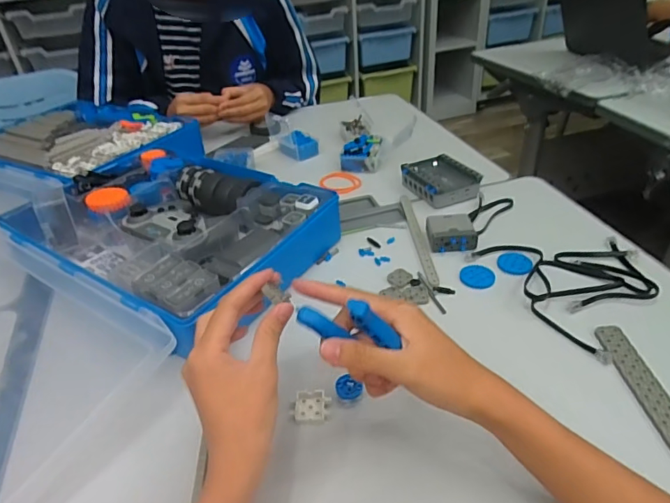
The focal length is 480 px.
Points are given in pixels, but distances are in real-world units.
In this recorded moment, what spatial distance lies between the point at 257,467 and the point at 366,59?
220.5 centimetres

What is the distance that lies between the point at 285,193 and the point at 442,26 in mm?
1988

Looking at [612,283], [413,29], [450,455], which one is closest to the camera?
[450,455]

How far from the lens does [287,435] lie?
401 mm

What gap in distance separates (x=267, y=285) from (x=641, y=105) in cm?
88.8

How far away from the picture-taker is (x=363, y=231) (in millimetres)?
644

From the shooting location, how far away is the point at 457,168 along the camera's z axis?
70.9cm

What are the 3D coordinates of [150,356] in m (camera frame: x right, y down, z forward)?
(-0.165, 0.094, 0.427)

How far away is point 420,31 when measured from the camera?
2224mm

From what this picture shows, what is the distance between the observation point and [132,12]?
95.8cm

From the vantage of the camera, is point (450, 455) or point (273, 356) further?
point (450, 455)

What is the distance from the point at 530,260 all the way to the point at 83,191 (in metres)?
0.583

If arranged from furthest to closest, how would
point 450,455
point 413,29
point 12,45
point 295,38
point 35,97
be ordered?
point 413,29
point 12,45
point 35,97
point 295,38
point 450,455

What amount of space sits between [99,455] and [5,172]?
0.559 metres

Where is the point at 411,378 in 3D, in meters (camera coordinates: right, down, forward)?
(0.050, 0.083, 0.312)

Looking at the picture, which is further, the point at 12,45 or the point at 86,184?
the point at 12,45

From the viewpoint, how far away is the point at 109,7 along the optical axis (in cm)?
95.1

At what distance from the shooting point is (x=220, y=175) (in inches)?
26.02

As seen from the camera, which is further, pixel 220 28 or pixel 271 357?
pixel 220 28

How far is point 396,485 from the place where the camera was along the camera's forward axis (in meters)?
0.363

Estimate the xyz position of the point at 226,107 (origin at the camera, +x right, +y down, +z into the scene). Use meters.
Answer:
(-0.206, -0.273, 0.905)

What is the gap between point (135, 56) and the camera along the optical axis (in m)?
1.003

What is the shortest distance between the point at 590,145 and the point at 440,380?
125.4 cm
